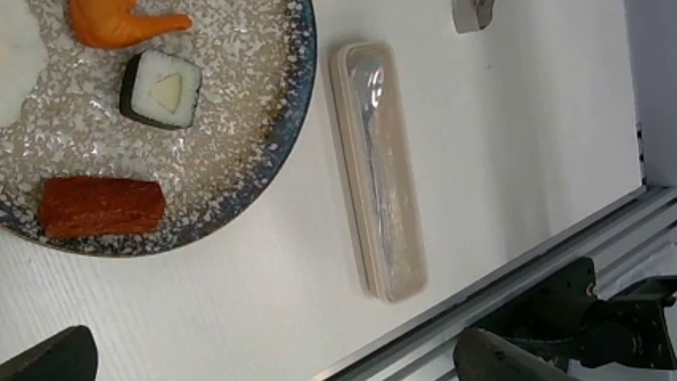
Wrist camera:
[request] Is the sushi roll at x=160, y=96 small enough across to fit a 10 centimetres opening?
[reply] yes
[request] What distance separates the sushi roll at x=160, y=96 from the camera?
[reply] 36.7 centimetres
